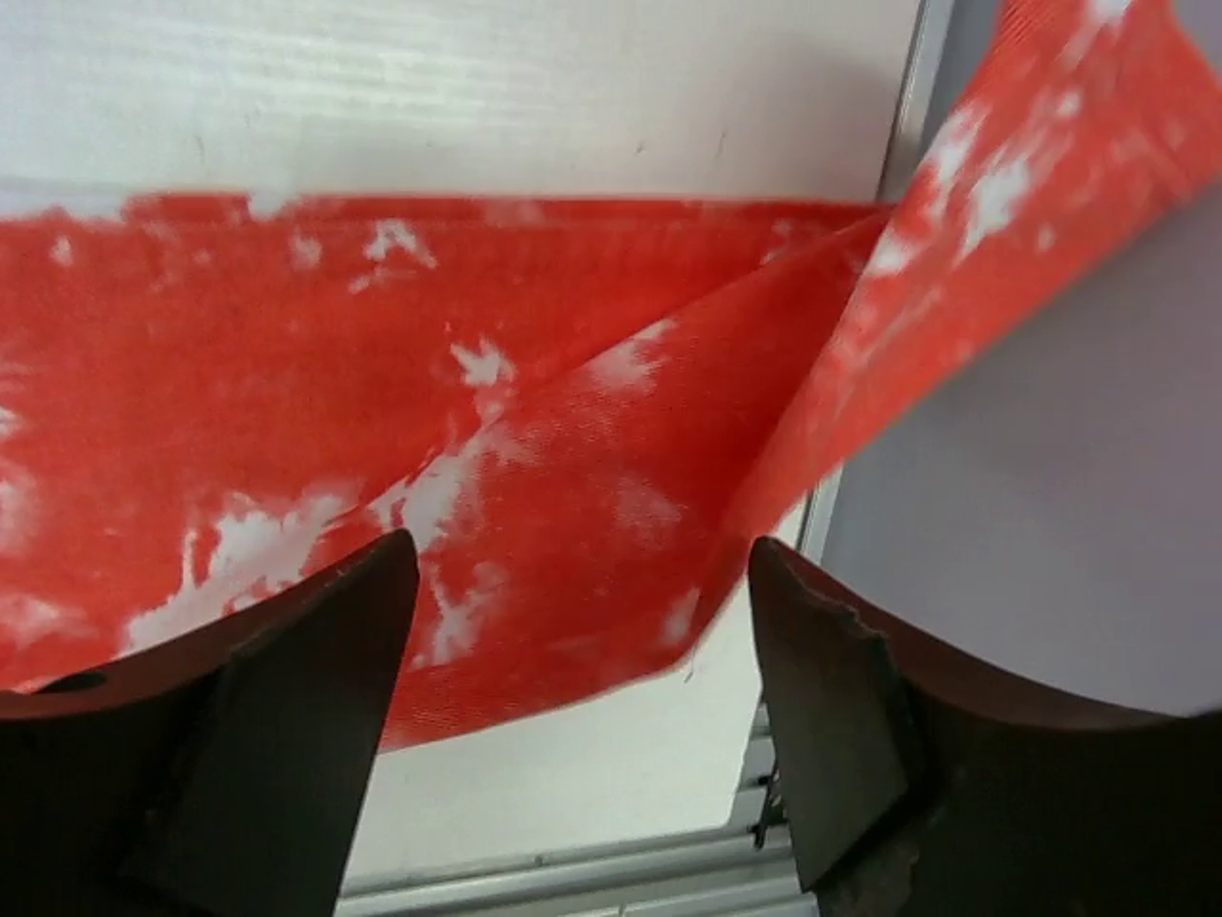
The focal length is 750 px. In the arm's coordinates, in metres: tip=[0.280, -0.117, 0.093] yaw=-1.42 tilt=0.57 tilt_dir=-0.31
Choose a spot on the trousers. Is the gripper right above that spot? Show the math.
Trousers: at (380, 384)
Going straight down, the gripper lands at: (523, 441)
Error right in the picture ≈ -0.037 m
Error up in the picture ≈ 0.017 m
Picture right, in the arm's axes = (cos(yaw), sin(yaw)) = (cos(-1.42), sin(-1.42)) = (0.150, -0.989)
Picture up, in the arm's axes = (-sin(yaw), cos(yaw)) = (0.989, 0.150)
Move = error right × picture right + error up × picture up = -0.037 × (0.150, -0.989) + 0.017 × (0.989, 0.150) = (0.011, 0.039) m
Target = tip + move = (0.280, -0.117) + (0.011, 0.039) = (0.291, -0.078) m
Distance to move = √(0.011² + 0.039²) = 0.041 m
Lined up (within 0.02 m)? 0.041 ≥ 0.02, so no
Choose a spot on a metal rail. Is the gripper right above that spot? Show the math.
Metal rail: at (917, 115)
Going straight down, the gripper lands at: (523, 441)
Error right in the picture ≈ 0.121 m
Error up in the picture ≈ 0.087 m
Picture right, in the arm's axes = (cos(yaw), sin(yaw)) = (cos(-1.42), sin(-1.42)) = (0.150, -0.989)
Picture up, in the arm's axes = (-sin(yaw), cos(yaw)) = (0.989, 0.150)
Move = error right × picture right + error up × picture up = 0.121 × (0.150, -0.989) + 0.087 × (0.989, 0.150) = (0.104, -0.107) m
Target = tip + move = (0.280, -0.117) + (0.104, -0.107) = (0.384, -0.224) m
Distance to move = √(0.104² + (-0.107)²) = 0.149 m
Lined up (within 0.02 m)? 0.149 ≥ 0.02, so no
